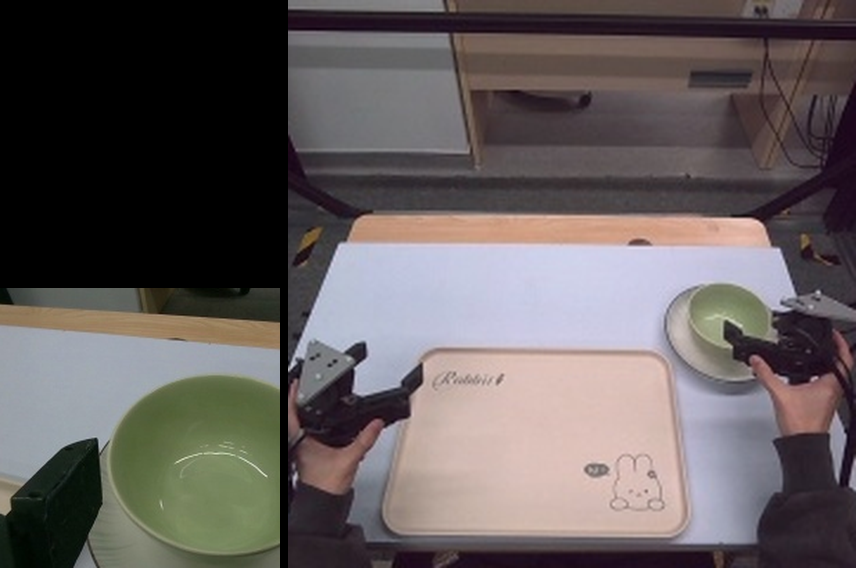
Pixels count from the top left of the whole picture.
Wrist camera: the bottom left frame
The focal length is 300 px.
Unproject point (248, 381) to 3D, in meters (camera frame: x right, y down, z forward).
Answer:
(0.072, -0.030, 0.191)

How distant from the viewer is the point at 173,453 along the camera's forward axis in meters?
0.22

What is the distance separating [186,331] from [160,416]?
23.9cm

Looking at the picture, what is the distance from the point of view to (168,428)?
210mm

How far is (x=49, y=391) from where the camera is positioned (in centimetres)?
33.4

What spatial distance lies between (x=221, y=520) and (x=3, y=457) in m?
0.20

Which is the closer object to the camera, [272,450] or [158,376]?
[272,450]

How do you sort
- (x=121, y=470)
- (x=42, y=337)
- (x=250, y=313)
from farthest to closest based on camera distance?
(x=250, y=313), (x=42, y=337), (x=121, y=470)

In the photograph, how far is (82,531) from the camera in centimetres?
8.4

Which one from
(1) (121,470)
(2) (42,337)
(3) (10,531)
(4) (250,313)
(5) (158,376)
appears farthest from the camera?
(4) (250,313)

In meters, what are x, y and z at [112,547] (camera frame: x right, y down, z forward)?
(-0.016, 0.073, 0.183)

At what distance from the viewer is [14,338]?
0.43 meters

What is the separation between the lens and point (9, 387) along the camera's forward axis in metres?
0.35

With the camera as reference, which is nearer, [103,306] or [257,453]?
[257,453]

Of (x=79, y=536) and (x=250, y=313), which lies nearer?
(x=79, y=536)

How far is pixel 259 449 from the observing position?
0.20 metres

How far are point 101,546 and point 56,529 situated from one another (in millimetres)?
118

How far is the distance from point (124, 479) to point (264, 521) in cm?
9.4

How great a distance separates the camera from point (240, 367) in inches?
12.08

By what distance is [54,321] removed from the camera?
47.8 centimetres

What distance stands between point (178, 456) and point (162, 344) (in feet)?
0.61

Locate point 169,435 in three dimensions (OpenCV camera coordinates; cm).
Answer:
(2.2, 0.6, 21.2)

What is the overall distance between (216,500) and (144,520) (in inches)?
2.23
